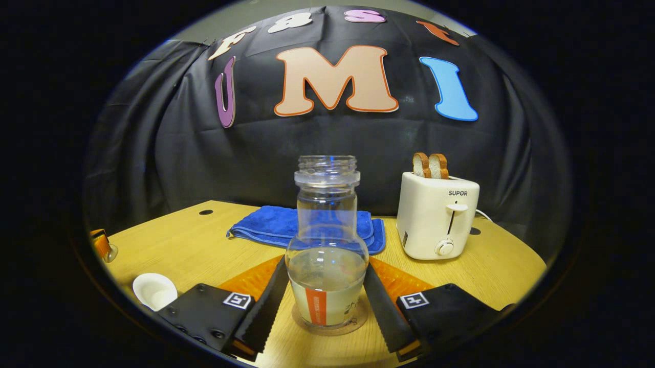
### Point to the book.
not in the image

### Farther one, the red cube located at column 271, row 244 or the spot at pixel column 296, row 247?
not in view

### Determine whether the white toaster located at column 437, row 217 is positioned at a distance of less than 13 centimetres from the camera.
no

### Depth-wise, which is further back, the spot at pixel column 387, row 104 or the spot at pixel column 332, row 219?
the spot at pixel column 387, row 104

